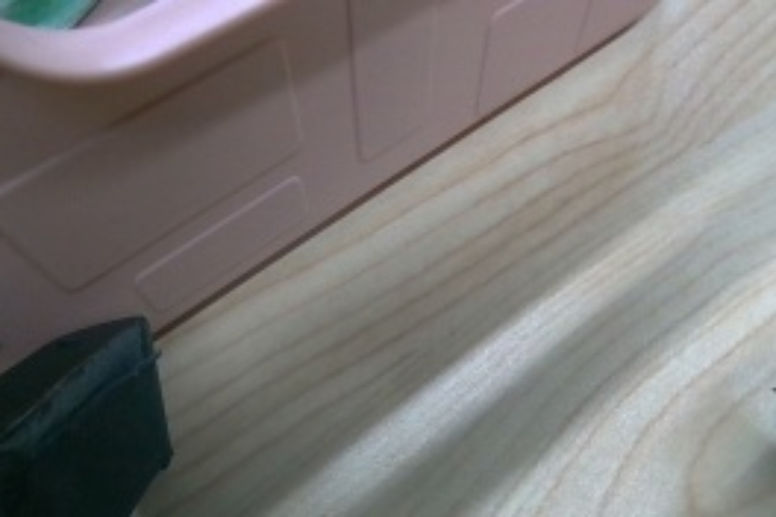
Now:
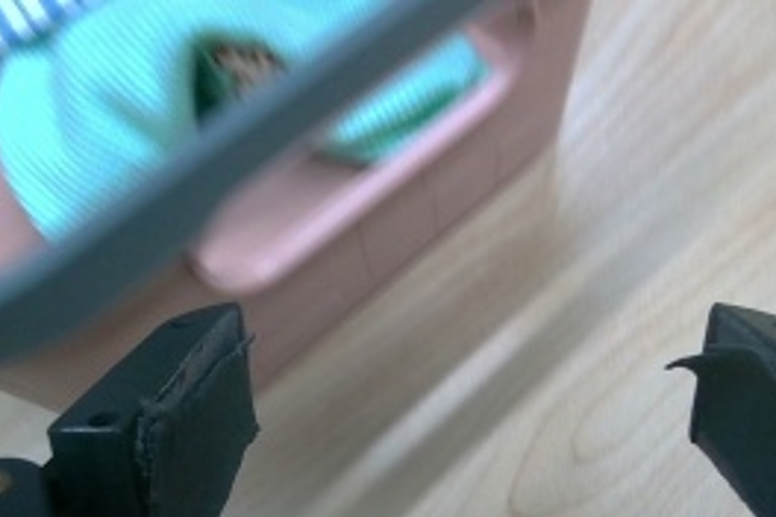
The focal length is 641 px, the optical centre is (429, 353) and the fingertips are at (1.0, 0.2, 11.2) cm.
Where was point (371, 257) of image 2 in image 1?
[365, 125]
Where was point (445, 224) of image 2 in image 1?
[491, 106]
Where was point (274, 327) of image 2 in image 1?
[173, 211]
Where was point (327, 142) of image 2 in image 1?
out of view
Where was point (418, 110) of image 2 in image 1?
out of view
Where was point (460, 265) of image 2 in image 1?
[505, 170]
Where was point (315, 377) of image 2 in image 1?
[250, 328]
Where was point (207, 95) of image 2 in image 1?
out of view
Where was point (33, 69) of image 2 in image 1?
out of view
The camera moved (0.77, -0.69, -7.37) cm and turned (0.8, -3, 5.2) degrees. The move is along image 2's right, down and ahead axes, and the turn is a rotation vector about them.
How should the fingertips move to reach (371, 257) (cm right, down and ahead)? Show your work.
Match in image 1: (365, 125)
Lens distortion: small
Without the rotation = (365, 125) rotated by (-0.8, 3, -5.2) degrees = (379, 141)
Disparity in y = 141 - 257 = -116 px
Pixels from centre = 141 - 353 = -212 px
Depth = (focal length * move down - pixels from centre * move ahead) / disparity = (641 * (-0.69) - (-212) * (-7.37)) / (-116) = (-442.29 - 1562.44) / (-116) = -2004.73 / (-116) = 17.3 cm
Right of the camera = (x - centre x) * depth / focal length = (371 - 429) * 17.3 / 641 = -1.6 cm
Down from the camera = (y - centre y) * depth / focal length = (257 - 353) * 17.3 / 641 = -2.6 cm
Offset = (right, down, depth) - fingertips = (-1.6, -2.6, 17.3) - (1.0, 0.2, 11.2) = (-2.6, -2.8, 6.1) cm
Between the fingers? no
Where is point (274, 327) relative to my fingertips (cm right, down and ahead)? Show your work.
Match in image 1: (173, 211)
Lens distortion: small
Without the rotation = (173, 211) rotated by (-0.8, 3, -5.2) degrees = (201, 245)
Disparity in y = 245 - 327 = -82 px
Pixels from centre = 245 - 353 = -108 px
Depth = (focal length * move down - pixels from centre * move ahead) / disparity = (641 * (-0.69) - (-108) * (-7.37)) / (-82) = (-442.29 - 795.96) / (-82) = -1238.25 / (-82) = 15.1 cm
Right of the camera = (x - centre x) * depth / focal length = (274 - 429) * 15.1 / 641 = -3.7 cm
Down from the camera = (y - centre y) * depth / focal length = (327 - 353) * 15.1 / 641 = -0.6 cm
Offset = (right, down, depth) - fingertips = (-3.7, -0.6, 15.1) - (1.0, 0.2, 11.2) = (-4.7, -0.8, 3.9) cm
Between the fingers? no
